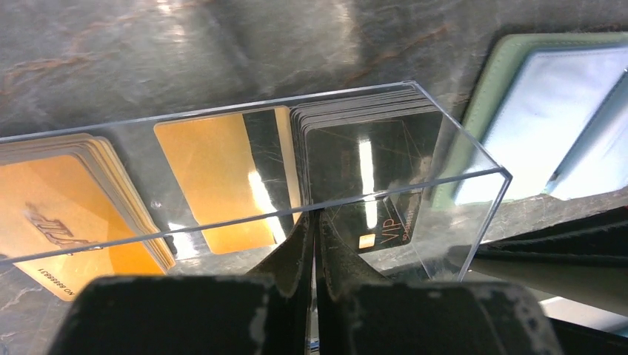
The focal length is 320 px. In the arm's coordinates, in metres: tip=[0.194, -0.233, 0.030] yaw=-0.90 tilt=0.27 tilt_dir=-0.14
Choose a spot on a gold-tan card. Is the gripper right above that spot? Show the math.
Gold-tan card: at (215, 177)
Where the gripper would land: (305, 184)
Gap right in the picture: about -0.042 m
Gap up in the picture: about 0.018 m
Picture right, in the arm's axes = (cos(yaw), sin(yaw)) = (cos(-0.90), sin(-0.90)) = (0.622, -0.783)
Picture up, in the arm's axes = (-sin(yaw), cos(yaw)) = (0.783, 0.622)
Move = gap right * picture right + gap up * picture up = -0.042 * (0.622, -0.783) + 0.018 * (0.783, 0.622) = (-0.012, 0.044) m
Goal = tip + move = (0.194, -0.233) + (-0.012, 0.044) = (0.182, -0.189) m
Distance to move = sqrt((-0.012)^2 + 0.044^2) = 0.046 m
Lined up (within 0.02 m)? 0.046 >= 0.02, so no
